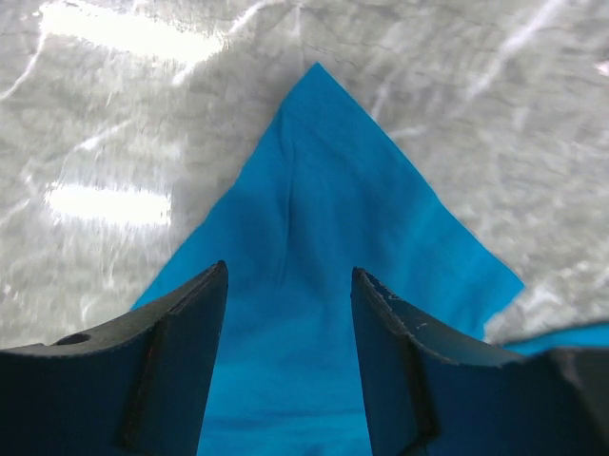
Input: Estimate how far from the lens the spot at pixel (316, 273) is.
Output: Depth: 18.3 centimeters.
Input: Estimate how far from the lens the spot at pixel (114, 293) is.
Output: Depth: 17.0 centimeters.
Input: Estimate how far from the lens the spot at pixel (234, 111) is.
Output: Depth: 15.1 centimeters.
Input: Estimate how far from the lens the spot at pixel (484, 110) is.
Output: Depth: 17.1 centimeters.
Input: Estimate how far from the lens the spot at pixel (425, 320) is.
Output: Depth: 9.1 centimeters.
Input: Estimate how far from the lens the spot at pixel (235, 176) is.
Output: Depth: 16.1 centimeters.
